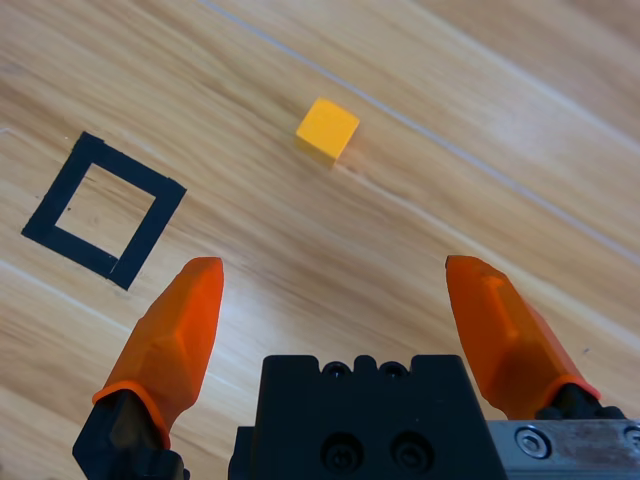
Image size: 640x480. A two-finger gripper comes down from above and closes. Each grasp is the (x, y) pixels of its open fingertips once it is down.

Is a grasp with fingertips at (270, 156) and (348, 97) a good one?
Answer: Yes

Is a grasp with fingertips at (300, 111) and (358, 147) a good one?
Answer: Yes

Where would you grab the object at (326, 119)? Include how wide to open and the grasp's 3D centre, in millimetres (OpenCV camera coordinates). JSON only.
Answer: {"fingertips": [[293, 121], [354, 156]], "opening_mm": 61, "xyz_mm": [4, -96, 344]}

